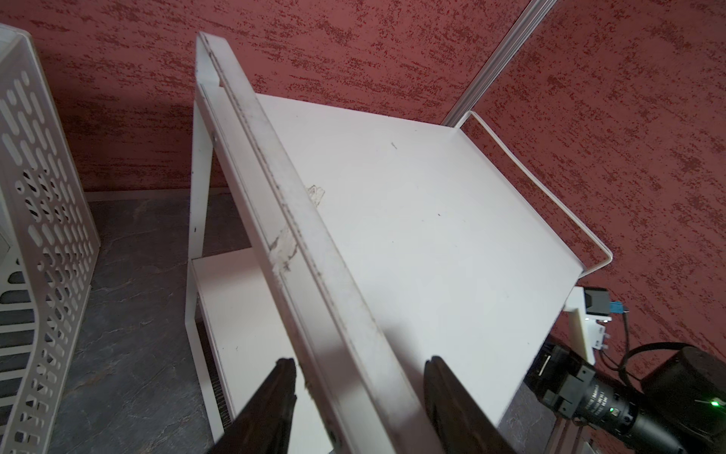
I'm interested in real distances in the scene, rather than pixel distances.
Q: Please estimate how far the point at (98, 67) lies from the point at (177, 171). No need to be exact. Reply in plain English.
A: The distance of the point at (98, 67) from the point at (177, 171) is about 18 cm.
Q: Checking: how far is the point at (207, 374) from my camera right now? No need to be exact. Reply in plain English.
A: Relative to the camera, the point at (207, 374) sits at a depth of 34 cm.
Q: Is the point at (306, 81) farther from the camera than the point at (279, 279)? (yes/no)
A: yes
